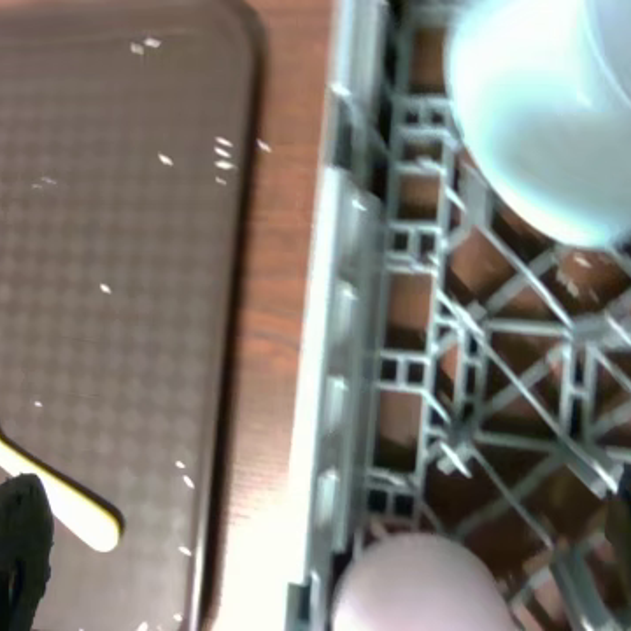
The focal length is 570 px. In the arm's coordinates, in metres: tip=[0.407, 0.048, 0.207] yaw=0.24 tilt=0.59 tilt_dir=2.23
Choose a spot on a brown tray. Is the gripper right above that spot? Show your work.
Brown tray: at (56, 142)
Where the gripper would land: (422, 422)
Offset right in the image ≈ -0.237 m
Offset up in the image ≈ 0.173 m
Image right, in the arm's axes = (cos(yaw), sin(yaw)) = (cos(0.24), sin(0.24)) = (0.971, 0.238)
Image up, in the arm's axes = (-sin(yaw), cos(yaw)) = (-0.238, 0.971)
Move = offset right × image right + offset up × image up = -0.237 × (0.971, 0.238) + 0.173 × (-0.238, 0.971) = (-0.271, 0.112) m
New position = tip + move = (0.407, 0.048) + (-0.271, 0.112) = (0.136, 0.160) m
Length of the move = √((-0.271)² + 0.112²) = 0.293 m
Lined up (within 0.02 m)? 0.293 ≥ 0.02, so no
